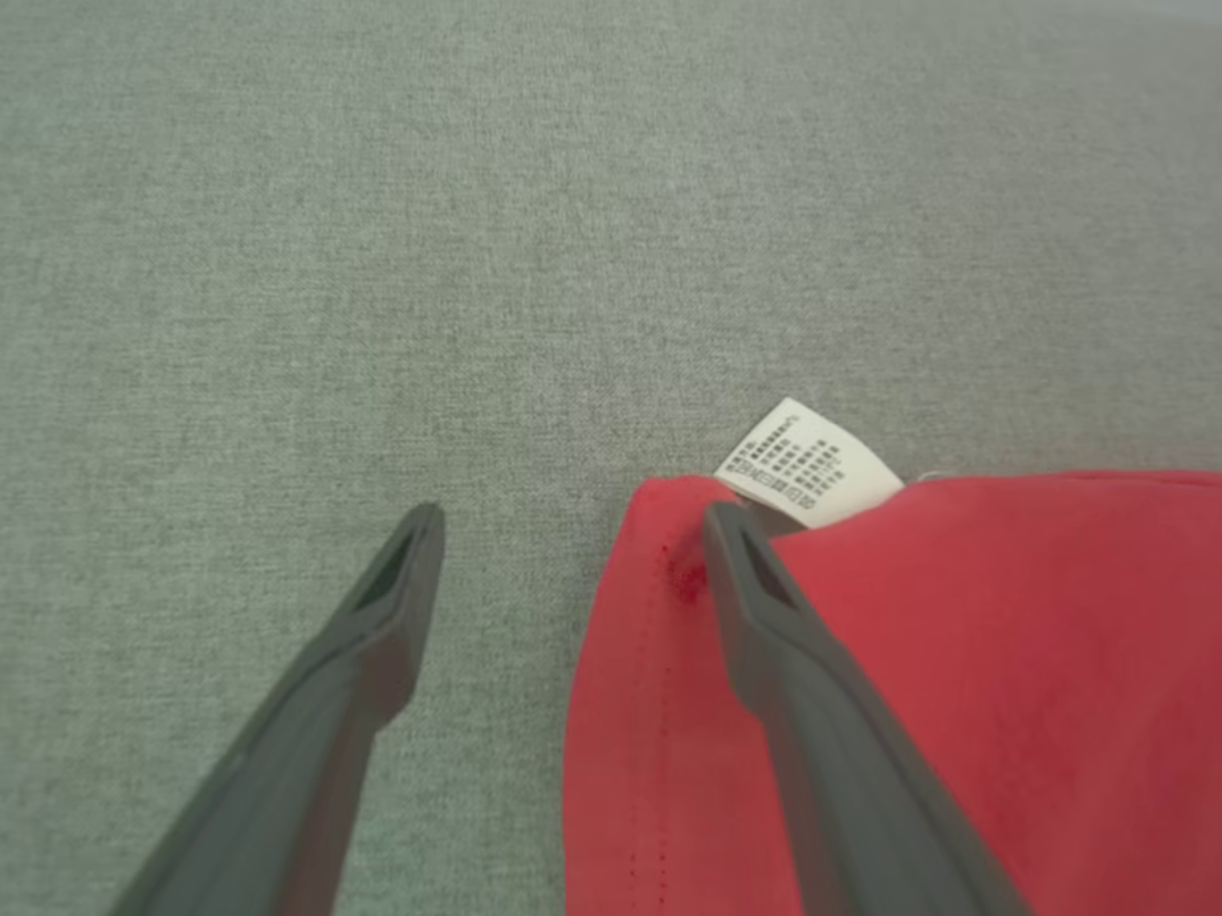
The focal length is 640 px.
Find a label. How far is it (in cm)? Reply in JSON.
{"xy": [809, 464], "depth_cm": 13.8}
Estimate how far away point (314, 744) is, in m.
0.07
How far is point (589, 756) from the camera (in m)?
0.12
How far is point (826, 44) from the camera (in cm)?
18.7
